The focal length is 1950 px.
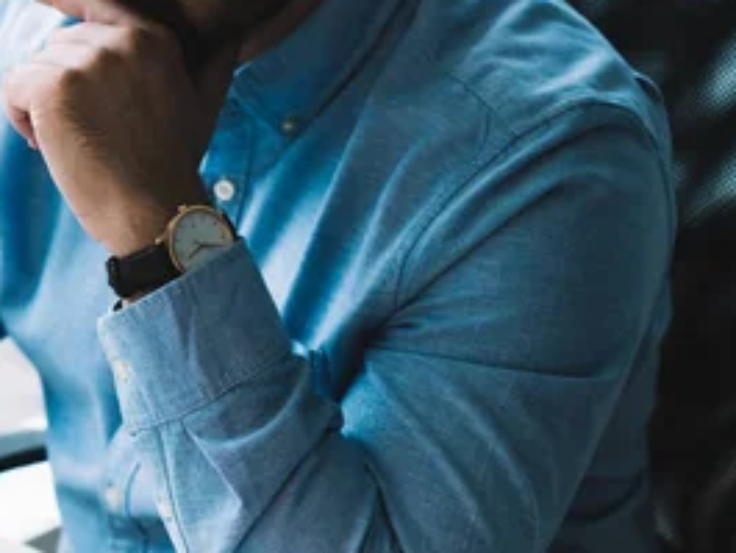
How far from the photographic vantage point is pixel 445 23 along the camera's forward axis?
1296 mm

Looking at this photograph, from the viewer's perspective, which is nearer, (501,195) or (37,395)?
(501,195)

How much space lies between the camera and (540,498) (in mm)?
1155

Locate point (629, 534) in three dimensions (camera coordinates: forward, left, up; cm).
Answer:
(135, -18, -18)

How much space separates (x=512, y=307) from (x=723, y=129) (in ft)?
0.97

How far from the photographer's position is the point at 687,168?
1397 mm

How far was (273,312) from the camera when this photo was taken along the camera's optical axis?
43.9 inches

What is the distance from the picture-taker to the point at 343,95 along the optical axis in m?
1.30

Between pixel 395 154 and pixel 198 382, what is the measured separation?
23cm

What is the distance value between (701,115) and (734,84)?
0.03 metres

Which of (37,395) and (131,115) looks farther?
(37,395)

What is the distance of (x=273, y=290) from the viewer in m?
1.29

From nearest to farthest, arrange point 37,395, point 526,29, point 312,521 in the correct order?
point 312,521 < point 526,29 < point 37,395

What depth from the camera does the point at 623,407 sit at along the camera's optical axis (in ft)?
4.30

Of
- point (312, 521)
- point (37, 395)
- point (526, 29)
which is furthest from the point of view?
point (37, 395)

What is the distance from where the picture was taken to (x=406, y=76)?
1267mm

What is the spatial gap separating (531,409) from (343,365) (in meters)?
0.14

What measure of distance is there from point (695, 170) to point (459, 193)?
0.26 m

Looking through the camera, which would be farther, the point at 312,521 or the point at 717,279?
the point at 717,279

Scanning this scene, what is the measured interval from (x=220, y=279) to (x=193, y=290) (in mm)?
17

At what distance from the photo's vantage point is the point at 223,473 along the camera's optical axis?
3.61ft

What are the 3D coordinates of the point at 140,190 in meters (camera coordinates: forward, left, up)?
(1.16, 0.14, 0.05)

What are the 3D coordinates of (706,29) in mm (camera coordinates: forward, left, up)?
(1389, -235, 172)
